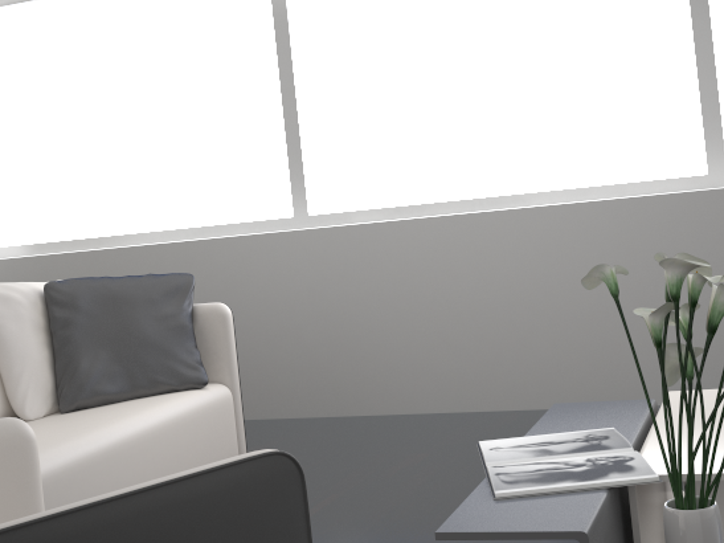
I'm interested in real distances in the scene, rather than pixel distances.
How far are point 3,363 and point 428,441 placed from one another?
1.67 metres

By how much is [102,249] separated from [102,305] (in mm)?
1727

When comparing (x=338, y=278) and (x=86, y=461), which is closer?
(x=86, y=461)

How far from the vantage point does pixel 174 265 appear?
567 centimetres

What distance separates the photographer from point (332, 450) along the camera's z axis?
4.68 metres

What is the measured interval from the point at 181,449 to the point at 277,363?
1.68 m

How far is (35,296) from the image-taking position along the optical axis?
13.5 ft

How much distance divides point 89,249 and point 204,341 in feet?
6.72

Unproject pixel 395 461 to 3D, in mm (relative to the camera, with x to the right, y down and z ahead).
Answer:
(124, 699, 4377)

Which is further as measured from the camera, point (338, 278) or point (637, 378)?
point (338, 278)

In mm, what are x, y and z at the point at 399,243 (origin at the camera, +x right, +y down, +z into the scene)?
(167, -129, 5223)

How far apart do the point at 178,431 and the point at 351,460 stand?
34.7 inches

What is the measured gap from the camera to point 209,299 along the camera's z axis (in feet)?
18.4

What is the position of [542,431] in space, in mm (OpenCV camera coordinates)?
(477, 420, 3112)

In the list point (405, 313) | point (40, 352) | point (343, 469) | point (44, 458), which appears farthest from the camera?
point (405, 313)

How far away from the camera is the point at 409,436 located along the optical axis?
4798 mm

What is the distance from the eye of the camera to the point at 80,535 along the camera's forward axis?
1334 mm

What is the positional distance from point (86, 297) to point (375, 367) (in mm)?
1610

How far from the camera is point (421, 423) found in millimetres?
5047

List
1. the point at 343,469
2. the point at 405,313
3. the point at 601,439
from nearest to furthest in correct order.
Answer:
the point at 601,439 < the point at 343,469 < the point at 405,313

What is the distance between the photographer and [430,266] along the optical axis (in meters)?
5.18

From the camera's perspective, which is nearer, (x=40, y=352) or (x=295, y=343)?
(x=40, y=352)

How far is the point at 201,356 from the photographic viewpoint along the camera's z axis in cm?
426
